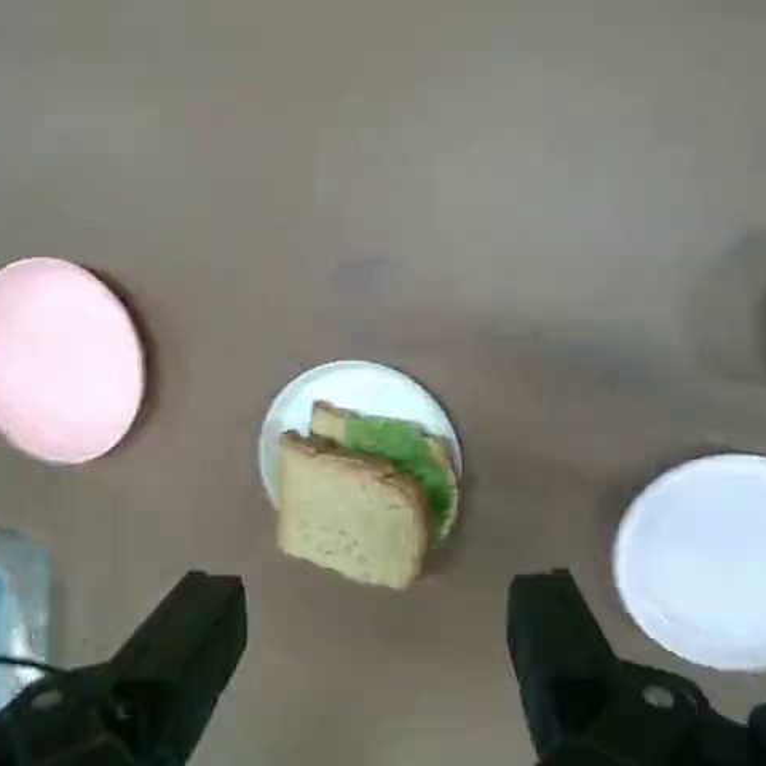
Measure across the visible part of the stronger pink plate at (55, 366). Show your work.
Real size ≈ 19.8 cm
Edges: (54, 259), (54, 461)
Size in pixels = 461 - 259 = 202 px
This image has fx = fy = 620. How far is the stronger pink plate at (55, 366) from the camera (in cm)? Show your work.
Distance = focal length × real size / size in pixels = 620 × 19.8 / 202 = 60.8 cm
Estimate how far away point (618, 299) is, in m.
0.490
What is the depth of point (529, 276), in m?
0.503
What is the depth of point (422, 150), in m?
0.504
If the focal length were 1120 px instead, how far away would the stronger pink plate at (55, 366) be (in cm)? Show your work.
Distance = focal length × real size / size in pixels = 1120 × 19.8 / 202 = 109.8 cm
